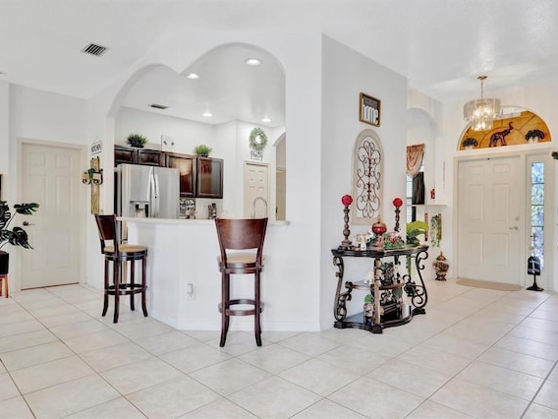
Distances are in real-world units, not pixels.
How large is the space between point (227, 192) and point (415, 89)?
3687 millimetres

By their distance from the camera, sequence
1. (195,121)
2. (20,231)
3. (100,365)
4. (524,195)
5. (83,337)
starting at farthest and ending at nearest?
(195,121), (524,195), (20,231), (83,337), (100,365)

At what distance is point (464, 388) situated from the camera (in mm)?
2371

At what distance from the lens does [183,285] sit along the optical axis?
349 cm

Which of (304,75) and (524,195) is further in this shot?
(524,195)

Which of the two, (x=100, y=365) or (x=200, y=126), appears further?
(x=200, y=126)

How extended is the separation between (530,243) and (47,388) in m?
5.99

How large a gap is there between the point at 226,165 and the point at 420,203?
11.7ft

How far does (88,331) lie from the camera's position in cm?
337

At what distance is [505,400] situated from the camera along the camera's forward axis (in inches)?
87.5

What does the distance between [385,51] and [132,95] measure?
369 cm

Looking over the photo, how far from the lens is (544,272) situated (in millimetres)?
5397

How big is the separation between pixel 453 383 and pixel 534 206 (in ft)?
13.7

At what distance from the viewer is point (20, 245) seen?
483 centimetres

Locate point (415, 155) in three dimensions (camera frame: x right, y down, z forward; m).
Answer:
(2.38, -0.94, 6.73)

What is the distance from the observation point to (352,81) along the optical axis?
3.89 meters

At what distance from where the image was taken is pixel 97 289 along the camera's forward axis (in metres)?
5.23

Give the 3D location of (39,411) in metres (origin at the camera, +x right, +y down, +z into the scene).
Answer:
(-1.29, 1.09, 2.04)

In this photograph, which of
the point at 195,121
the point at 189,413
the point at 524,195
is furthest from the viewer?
the point at 195,121

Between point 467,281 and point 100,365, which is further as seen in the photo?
point 467,281

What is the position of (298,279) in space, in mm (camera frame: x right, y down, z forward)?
(174, 641, 3492)

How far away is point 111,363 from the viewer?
269 centimetres

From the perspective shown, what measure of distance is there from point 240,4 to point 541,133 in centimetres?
465
